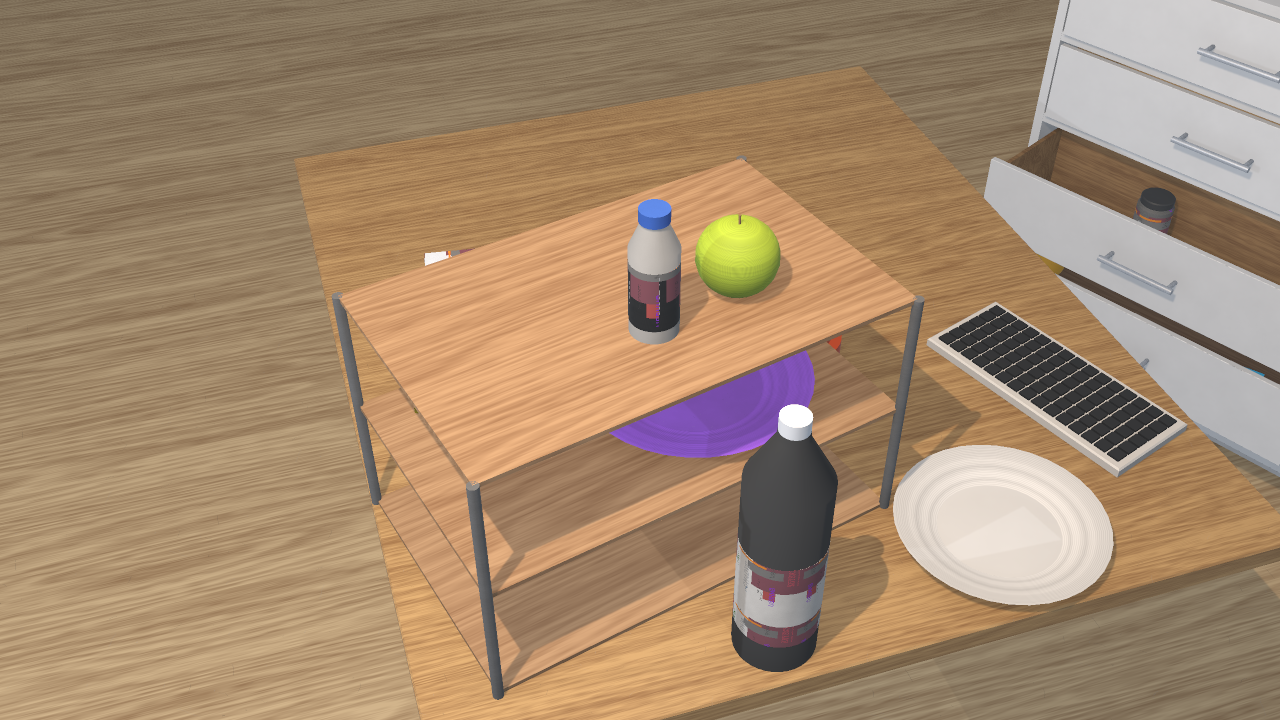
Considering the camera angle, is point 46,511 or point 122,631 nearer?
point 122,631

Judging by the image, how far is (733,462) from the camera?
4.383 feet

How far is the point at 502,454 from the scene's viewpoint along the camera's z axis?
113.9cm

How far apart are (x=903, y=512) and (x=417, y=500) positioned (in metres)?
0.55

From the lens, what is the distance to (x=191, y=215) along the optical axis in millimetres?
3185

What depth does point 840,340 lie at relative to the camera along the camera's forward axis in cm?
168.1

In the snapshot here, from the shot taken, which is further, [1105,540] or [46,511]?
[46,511]

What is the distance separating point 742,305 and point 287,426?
155.9cm

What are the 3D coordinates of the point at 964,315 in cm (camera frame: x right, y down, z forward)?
(43.4, -5.9, 175.8)

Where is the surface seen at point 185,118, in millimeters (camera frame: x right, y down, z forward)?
(-1221, -649, 3535)

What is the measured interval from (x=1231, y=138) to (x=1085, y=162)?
34.5 centimetres

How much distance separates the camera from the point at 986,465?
1526 millimetres

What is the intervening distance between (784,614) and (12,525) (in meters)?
1.74

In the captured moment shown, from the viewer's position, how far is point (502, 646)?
1342 millimetres

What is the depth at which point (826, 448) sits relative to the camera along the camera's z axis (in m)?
1.56

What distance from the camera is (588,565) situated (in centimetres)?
142.3

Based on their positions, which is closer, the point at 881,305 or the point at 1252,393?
the point at 881,305

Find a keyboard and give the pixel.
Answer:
(1058, 388)
